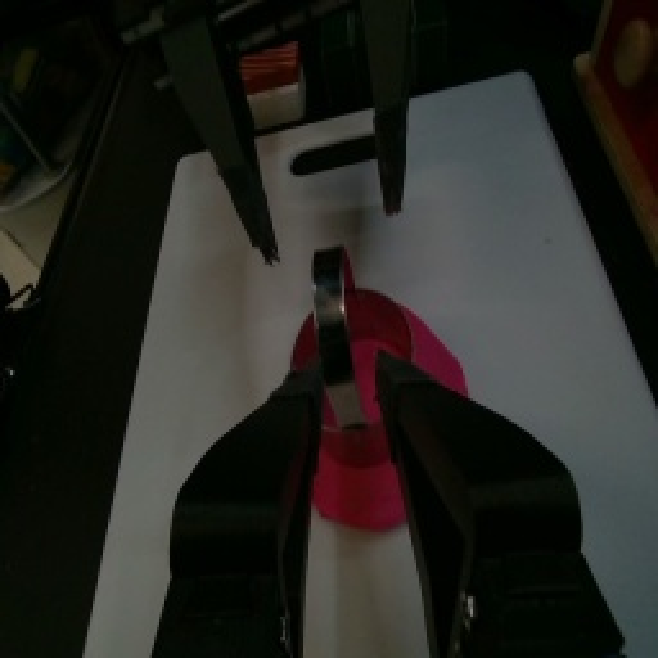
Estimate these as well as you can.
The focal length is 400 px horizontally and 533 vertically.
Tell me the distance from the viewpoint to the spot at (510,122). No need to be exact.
The spot at (510,122) appears at a camera distance of 261 mm.
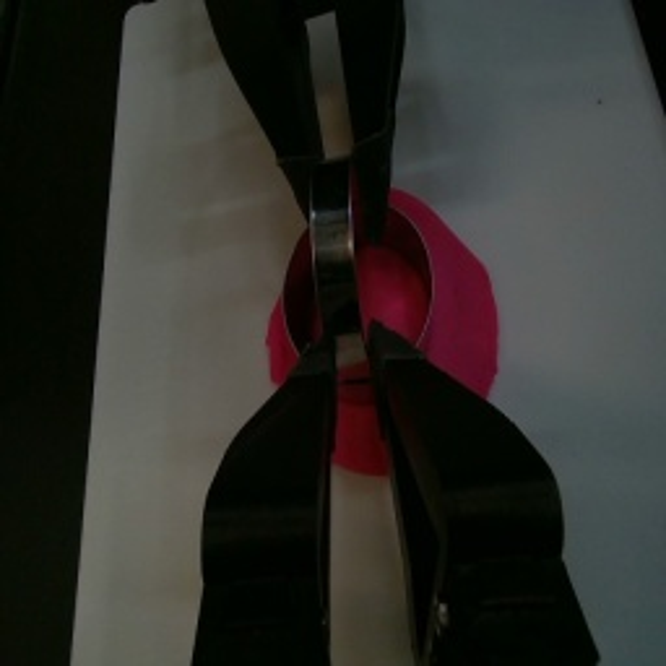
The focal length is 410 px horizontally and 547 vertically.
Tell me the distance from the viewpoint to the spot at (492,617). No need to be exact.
The spot at (492,617) appears at a camera distance of 65 mm.
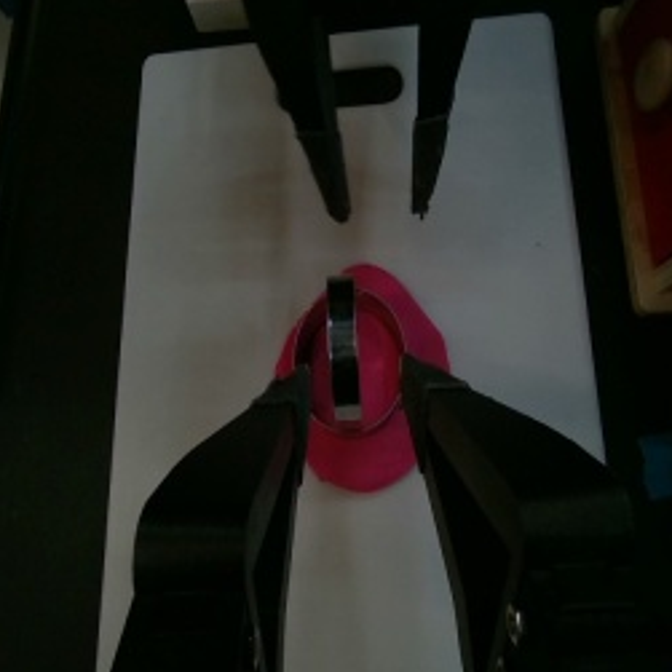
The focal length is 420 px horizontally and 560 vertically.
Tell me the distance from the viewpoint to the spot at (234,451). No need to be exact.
The spot at (234,451) appears at a camera distance of 90 mm.
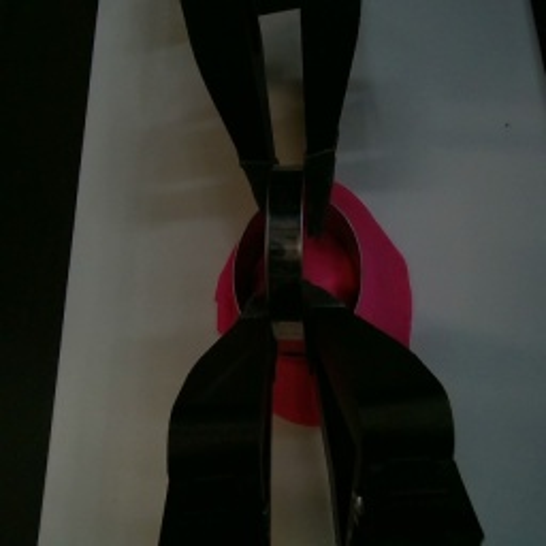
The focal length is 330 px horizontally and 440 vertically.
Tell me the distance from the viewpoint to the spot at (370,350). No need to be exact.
The spot at (370,350) appears at a camera distance of 91 mm.
